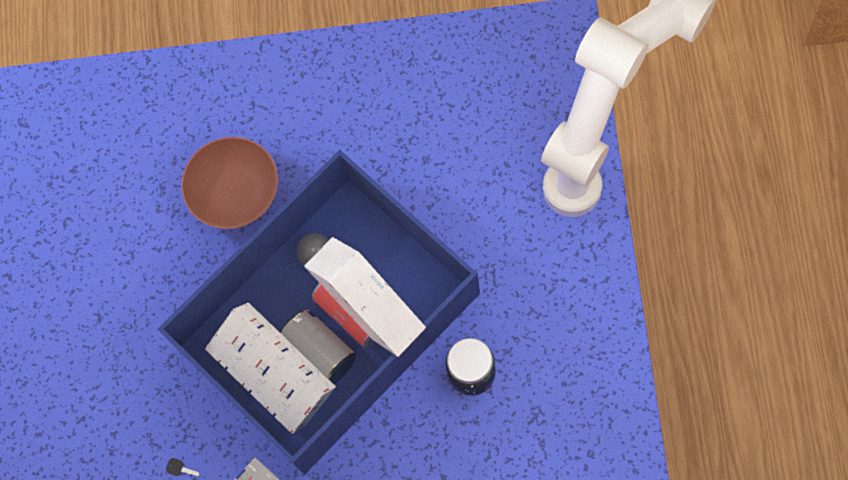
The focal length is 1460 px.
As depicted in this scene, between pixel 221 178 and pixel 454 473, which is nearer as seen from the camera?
pixel 454 473

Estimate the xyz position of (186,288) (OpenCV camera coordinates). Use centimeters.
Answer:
(-38.8, 7.9, 238.0)

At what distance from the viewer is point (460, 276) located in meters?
2.316

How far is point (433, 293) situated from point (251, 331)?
305mm

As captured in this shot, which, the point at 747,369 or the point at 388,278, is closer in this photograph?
the point at 388,278

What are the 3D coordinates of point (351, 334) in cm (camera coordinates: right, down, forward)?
(-11.4, 14.9, 229.2)

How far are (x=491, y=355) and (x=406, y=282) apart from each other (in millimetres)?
218

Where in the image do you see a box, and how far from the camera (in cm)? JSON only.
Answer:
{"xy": [365, 296], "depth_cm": 213.7}

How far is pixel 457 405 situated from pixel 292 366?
0.891 ft

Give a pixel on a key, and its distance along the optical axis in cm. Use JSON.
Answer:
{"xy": [178, 468], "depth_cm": 228.9}

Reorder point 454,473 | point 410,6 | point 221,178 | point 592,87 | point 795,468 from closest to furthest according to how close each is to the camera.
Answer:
point 592,87 < point 454,473 < point 221,178 < point 795,468 < point 410,6

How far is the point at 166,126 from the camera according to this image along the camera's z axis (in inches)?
97.17

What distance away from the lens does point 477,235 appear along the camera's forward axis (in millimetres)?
2372

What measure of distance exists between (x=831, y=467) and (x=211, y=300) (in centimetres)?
142.7

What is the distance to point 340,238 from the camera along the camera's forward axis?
2384 mm

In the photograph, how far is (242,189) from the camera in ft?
7.940

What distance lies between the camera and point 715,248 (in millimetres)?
3175

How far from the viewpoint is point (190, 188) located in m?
2.400

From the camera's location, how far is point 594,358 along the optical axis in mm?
2298
